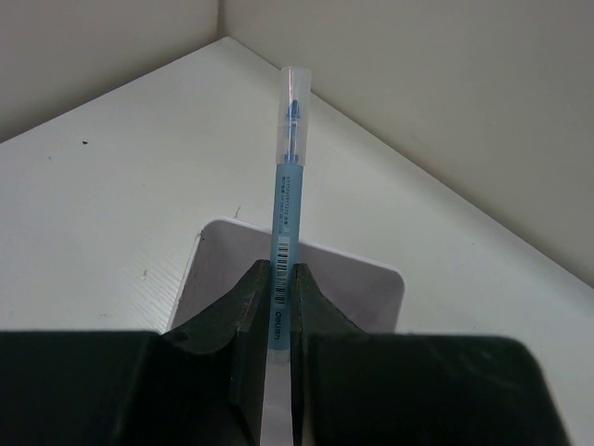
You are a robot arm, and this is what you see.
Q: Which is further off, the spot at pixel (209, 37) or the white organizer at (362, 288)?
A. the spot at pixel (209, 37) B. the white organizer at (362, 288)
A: A. the spot at pixel (209, 37)
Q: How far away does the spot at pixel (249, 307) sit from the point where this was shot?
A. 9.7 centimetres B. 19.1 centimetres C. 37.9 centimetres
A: A. 9.7 centimetres
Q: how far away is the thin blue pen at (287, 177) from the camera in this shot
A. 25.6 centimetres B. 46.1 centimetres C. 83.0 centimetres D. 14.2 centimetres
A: D. 14.2 centimetres
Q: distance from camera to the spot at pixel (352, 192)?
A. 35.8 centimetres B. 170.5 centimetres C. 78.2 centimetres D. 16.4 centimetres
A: A. 35.8 centimetres
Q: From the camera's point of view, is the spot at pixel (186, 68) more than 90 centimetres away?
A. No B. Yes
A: A. No
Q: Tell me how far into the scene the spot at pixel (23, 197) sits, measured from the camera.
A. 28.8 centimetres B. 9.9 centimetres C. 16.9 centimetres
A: A. 28.8 centimetres
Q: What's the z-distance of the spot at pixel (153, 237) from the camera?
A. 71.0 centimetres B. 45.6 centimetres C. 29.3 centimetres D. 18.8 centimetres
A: C. 29.3 centimetres
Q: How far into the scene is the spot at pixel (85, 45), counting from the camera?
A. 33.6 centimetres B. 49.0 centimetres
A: A. 33.6 centimetres
